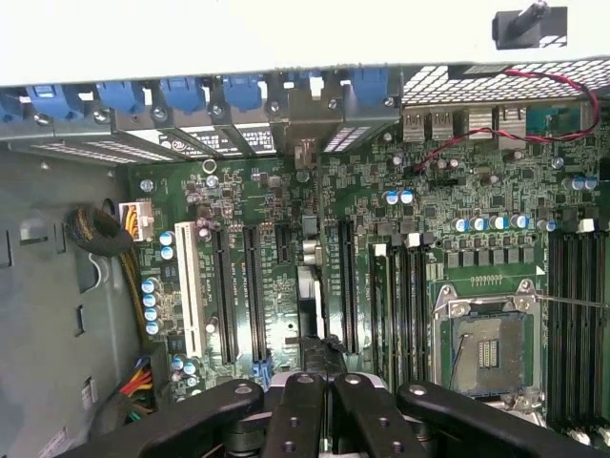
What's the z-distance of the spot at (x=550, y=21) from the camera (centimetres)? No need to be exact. Close to 9cm.
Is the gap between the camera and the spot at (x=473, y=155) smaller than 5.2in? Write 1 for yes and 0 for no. 0
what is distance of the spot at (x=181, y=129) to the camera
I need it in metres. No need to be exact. The camera is 0.14m from the spot at (x=181, y=129).
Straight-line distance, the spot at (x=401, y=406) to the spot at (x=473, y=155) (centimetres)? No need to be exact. About 20cm apart.
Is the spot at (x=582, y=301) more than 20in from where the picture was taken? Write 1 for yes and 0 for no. 0
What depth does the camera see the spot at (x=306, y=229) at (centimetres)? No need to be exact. Somewhere near 19cm.
